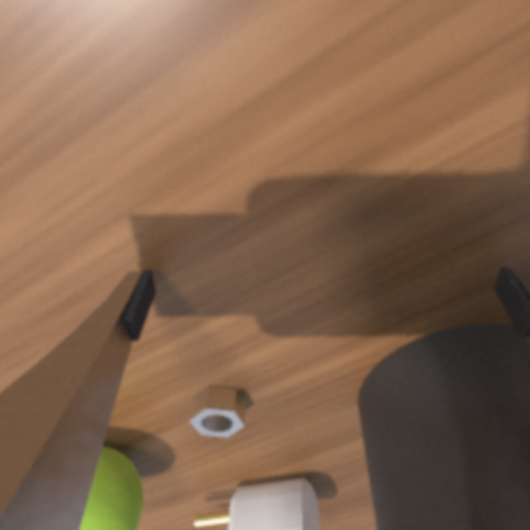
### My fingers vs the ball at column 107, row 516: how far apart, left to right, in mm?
70 left

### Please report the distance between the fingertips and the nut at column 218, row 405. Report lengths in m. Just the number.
0.062

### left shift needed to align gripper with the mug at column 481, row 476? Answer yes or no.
no

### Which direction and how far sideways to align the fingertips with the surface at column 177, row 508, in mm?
62 left

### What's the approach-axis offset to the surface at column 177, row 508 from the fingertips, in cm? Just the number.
0.7

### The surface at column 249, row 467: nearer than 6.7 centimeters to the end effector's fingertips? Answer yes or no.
no

